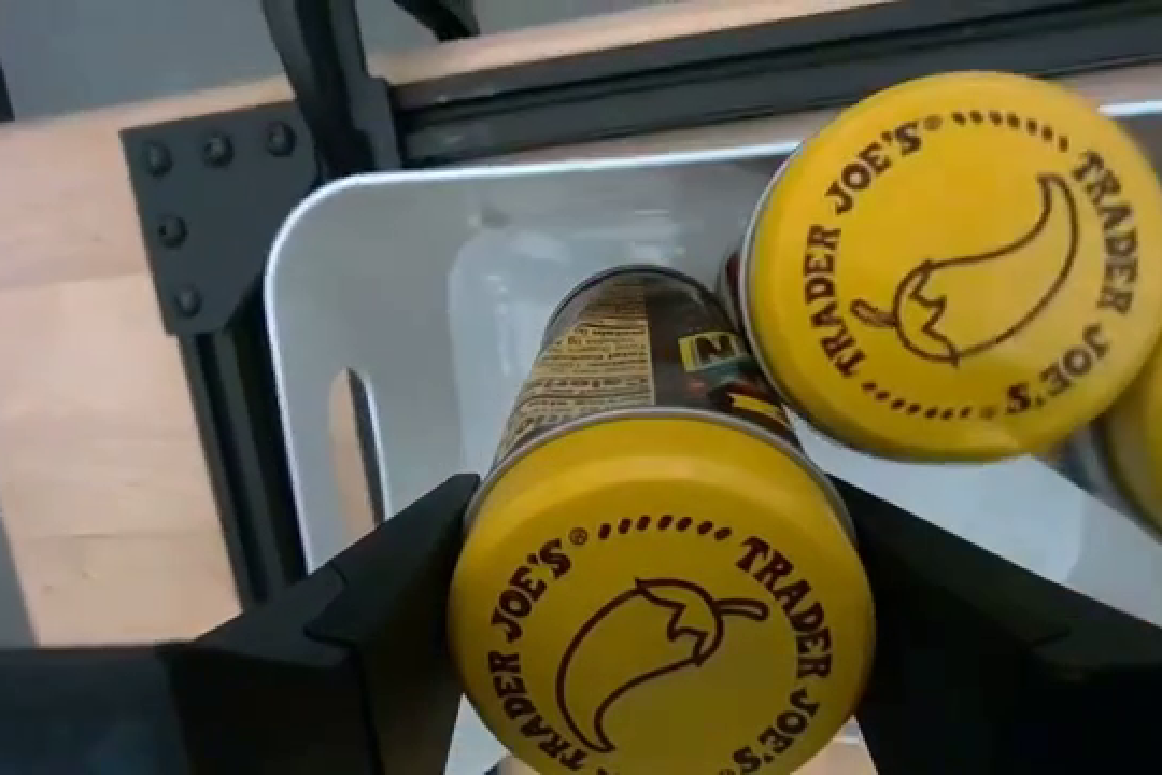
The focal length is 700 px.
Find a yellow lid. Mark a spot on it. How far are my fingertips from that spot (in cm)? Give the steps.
Where the fingertips would meet: at (636, 516), depth ≈ 11.0 cm
Yellow lid: at (960, 280), depth ≈ 8.1 cm
Forward = object depth - fingertip depth = 8.1 - 11.0 = -2.9 cm
Right of the fingertips ≈ 3.6 cm
Down from the fingertips ≈ -3.2 cm
Distance = √(forward² + right² + down²) = √((-2.9)² + 3.6² + (-3.2)²) = 5.6 cm
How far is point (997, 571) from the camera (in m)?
0.071
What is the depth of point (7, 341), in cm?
24.6
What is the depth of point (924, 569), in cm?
7.2
